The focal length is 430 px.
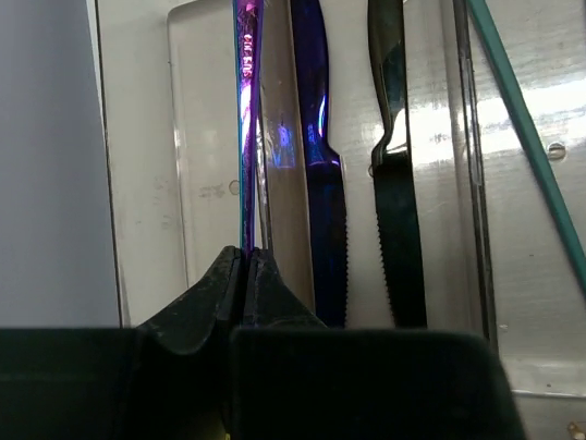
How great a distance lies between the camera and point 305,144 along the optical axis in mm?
225

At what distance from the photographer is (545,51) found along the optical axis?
0.644 ft

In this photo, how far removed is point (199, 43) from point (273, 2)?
52 millimetres

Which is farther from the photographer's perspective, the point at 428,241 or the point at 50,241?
the point at 50,241

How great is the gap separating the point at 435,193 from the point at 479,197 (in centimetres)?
2.0

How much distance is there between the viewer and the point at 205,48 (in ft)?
0.805

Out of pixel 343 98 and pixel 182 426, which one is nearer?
pixel 182 426

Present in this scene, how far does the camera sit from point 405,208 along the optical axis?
213 mm

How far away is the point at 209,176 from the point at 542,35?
0.179 meters

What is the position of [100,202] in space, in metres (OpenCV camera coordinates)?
(-0.141, -0.013, 0.303)

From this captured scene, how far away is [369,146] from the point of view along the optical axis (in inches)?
8.67

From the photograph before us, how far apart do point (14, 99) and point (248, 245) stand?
0.211 metres

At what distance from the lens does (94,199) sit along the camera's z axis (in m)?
0.298

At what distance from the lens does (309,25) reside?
0.222 m

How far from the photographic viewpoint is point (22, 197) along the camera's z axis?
248mm

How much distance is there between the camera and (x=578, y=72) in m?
0.193

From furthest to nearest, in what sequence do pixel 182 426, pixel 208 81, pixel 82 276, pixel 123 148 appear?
pixel 82 276, pixel 208 81, pixel 123 148, pixel 182 426

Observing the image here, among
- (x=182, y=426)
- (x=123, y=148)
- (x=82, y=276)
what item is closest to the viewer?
(x=182, y=426)

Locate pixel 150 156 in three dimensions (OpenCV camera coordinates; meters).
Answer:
(-0.080, -0.036, 0.235)

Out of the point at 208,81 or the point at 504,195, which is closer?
the point at 504,195

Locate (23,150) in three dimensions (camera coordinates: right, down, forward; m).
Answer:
(-0.168, -0.043, 0.253)

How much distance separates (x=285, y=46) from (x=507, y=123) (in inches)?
4.56

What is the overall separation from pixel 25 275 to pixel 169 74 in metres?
0.148
